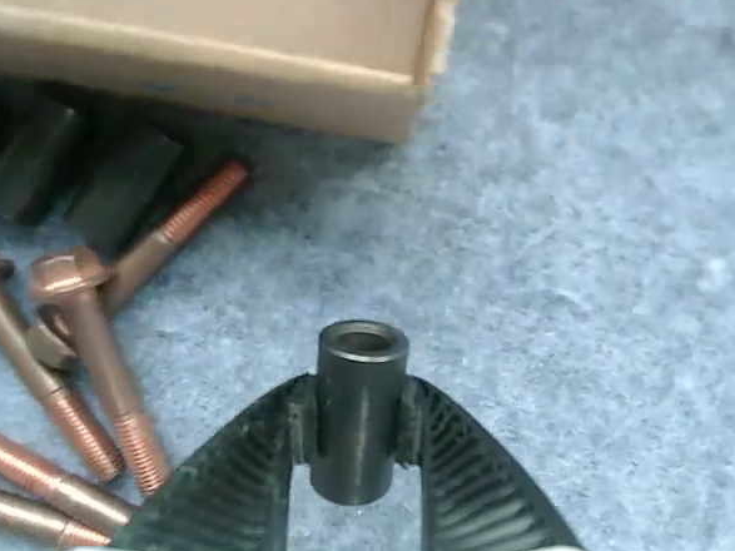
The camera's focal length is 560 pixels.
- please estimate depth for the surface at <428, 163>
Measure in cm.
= 16.0
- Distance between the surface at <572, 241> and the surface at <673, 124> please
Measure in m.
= 0.042
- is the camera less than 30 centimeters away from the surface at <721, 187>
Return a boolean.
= True
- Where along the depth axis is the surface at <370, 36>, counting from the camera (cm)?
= 15.7
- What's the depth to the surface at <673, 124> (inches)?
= 6.1
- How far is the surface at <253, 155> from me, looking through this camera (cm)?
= 16.3
